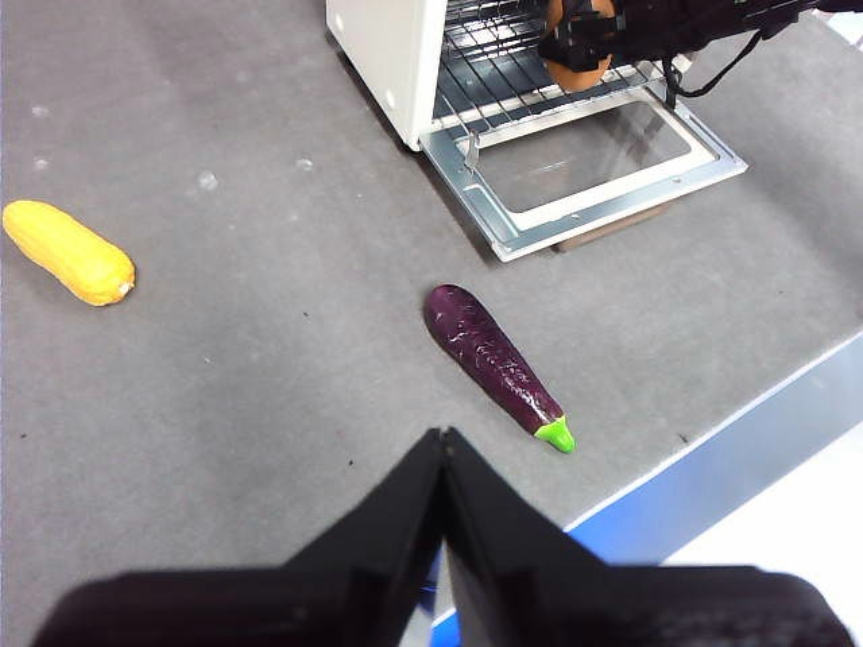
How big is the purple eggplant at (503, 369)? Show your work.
Physical size ~ 16.5 cm
Opposite edges: (430, 292), (574, 444)
Apparent size = sqrt((574 - 430)**2 + (444 - 292)**2) = 209 px
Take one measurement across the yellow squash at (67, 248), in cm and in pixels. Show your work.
Physical size ~ 4.4 cm
Opposite edges: (51, 273), (83, 225)
Apparent size = sqrt((83 - 51)**2 + (273 - 225)**2) = 58 px
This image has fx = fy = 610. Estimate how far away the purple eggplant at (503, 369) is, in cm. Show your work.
Distance from the camera = focal length * physical size / apparent size = 610 * 16.5 / 209 = 48.2 cm
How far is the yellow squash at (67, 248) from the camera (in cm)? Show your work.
Distance from the camera = focal length * physical size / apparent size = 610 * 4.4 / 58 = 46.3 cm
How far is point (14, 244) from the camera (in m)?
0.513
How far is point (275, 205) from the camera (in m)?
0.566
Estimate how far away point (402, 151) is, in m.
0.619
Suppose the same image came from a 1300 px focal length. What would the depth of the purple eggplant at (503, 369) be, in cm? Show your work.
Distance from the camera = focal length * physical size / apparent size = 1300 * 16.5 / 209 = 102.6 cm
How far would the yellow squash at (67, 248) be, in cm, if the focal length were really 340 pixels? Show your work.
Distance from the camera = focal length * physical size / apparent size = 340 * 4.4 / 58 = 25.8 cm
